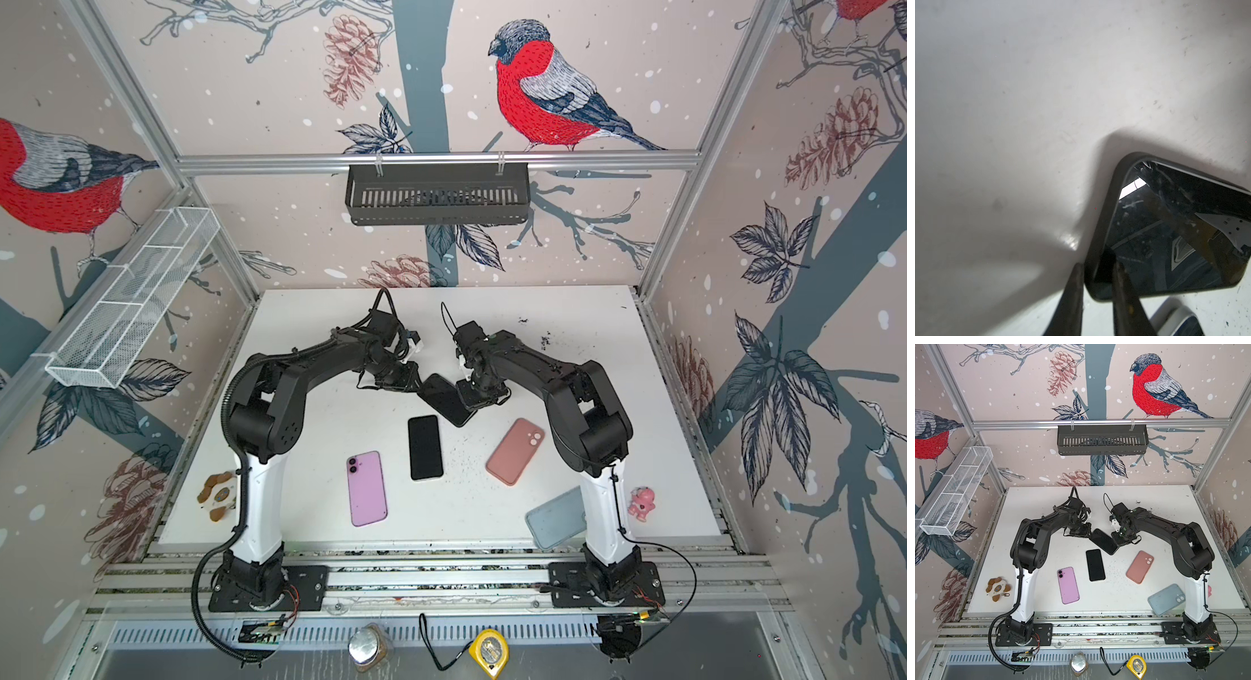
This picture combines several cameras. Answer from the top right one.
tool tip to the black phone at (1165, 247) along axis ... 1.4 centimeters
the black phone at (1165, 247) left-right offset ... right: 3.9 centimeters
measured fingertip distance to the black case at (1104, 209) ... 3.0 centimeters
